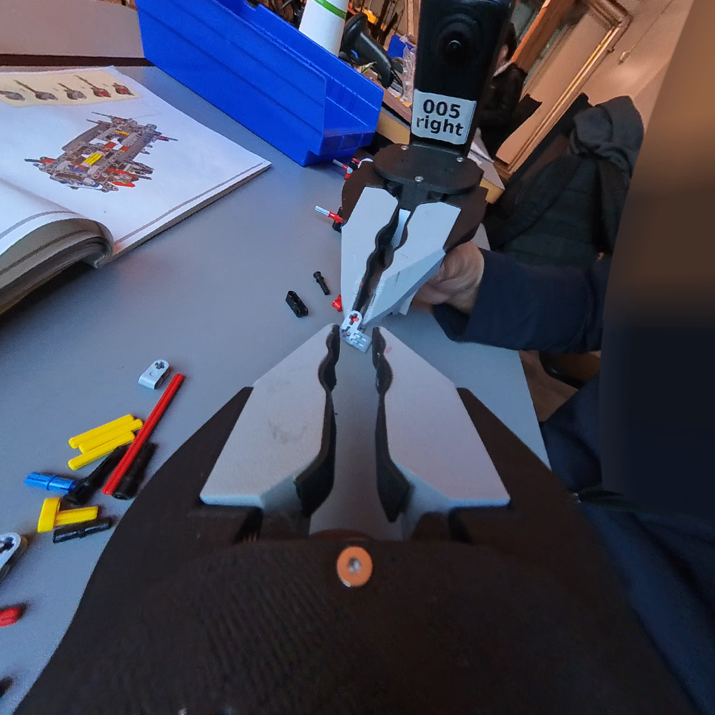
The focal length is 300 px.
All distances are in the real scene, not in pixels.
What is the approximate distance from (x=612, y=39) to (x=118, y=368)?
7.896 metres

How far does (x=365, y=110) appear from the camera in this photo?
51.2 cm

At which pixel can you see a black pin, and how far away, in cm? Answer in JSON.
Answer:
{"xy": [321, 282], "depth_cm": 26.9}

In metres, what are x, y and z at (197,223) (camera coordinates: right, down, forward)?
(-0.136, -0.114, 0.254)

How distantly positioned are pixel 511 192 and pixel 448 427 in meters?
1.411

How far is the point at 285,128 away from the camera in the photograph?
394 mm

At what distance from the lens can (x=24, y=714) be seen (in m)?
0.039

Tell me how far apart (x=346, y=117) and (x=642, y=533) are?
0.664 metres

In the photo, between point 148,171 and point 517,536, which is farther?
point 148,171

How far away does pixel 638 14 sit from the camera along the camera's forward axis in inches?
175.32

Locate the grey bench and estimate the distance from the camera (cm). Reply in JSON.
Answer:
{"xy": [201, 278], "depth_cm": 21.8}

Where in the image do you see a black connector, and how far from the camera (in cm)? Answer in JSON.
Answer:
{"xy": [296, 304], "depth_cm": 23.3}

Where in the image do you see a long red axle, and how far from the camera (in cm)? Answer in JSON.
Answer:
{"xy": [144, 433], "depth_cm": 14.1}

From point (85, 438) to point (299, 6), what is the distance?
1.133m

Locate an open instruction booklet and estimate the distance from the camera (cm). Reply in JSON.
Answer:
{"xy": [116, 155], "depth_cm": 25.4}

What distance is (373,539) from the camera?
0.163 m

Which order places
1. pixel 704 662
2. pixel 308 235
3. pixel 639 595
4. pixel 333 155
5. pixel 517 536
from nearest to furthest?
pixel 517 536 < pixel 704 662 < pixel 639 595 < pixel 308 235 < pixel 333 155

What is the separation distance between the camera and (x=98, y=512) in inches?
4.74

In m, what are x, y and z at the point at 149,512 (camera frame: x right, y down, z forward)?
(-0.042, 0.032, 0.061)

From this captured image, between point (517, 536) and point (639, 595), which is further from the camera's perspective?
point (639, 595)

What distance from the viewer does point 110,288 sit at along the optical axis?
0.601ft

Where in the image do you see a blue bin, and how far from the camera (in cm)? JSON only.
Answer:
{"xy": [263, 77], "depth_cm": 36.6}

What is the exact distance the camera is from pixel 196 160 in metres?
0.305
